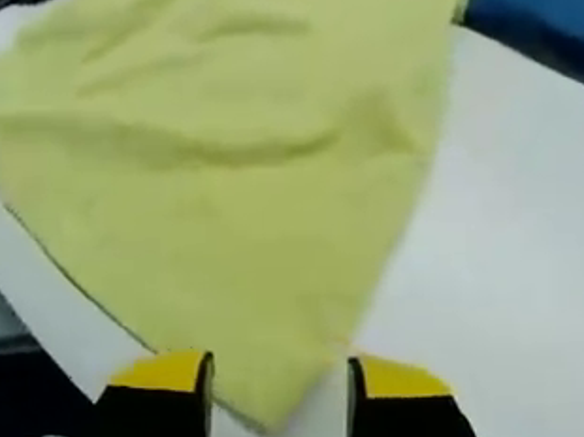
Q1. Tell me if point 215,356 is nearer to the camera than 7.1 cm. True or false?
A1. False.

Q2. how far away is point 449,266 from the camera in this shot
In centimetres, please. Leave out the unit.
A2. 15.4

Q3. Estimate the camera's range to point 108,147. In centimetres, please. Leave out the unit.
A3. 20.5

